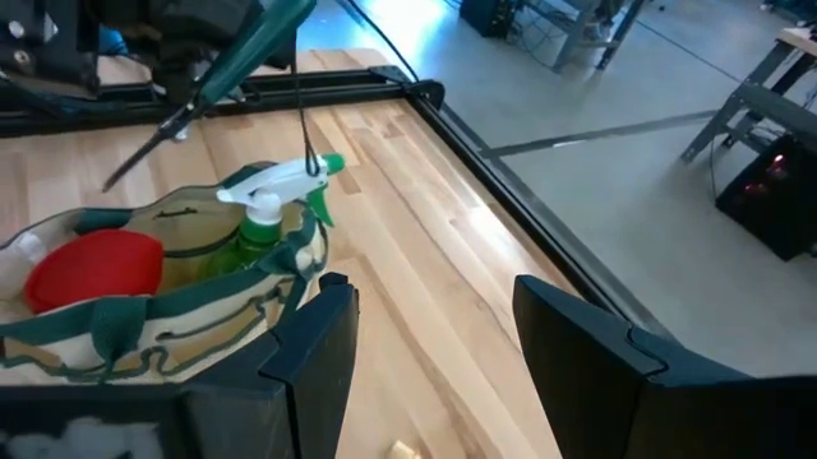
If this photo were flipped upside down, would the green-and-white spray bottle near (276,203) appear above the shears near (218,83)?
Yes.
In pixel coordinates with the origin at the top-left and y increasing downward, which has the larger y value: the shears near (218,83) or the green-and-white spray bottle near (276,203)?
The green-and-white spray bottle.
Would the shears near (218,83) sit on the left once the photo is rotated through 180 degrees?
No.
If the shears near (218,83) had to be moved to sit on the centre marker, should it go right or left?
Right.
